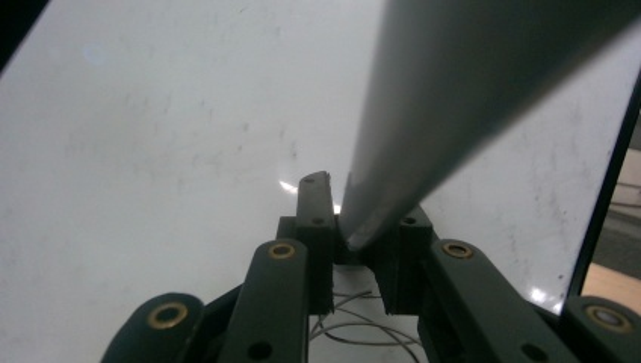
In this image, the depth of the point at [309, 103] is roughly 5.7 in.
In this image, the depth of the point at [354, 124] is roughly 5.2 in.
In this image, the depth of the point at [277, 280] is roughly 2.4 in.
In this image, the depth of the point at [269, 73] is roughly 6.3 in.
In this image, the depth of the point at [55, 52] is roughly 9.7 in.
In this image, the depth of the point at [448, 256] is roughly 2.7 in.
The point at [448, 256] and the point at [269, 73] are 4.9 in apart.
